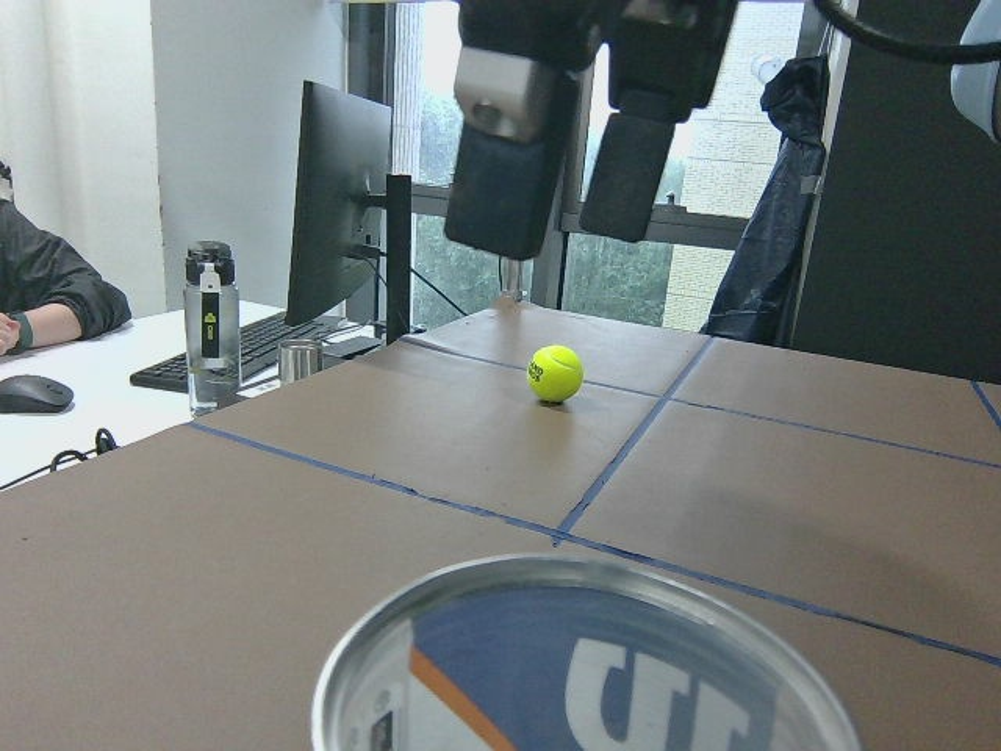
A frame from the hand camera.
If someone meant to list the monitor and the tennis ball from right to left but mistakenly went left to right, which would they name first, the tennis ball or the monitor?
The monitor
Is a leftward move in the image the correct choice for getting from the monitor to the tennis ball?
No
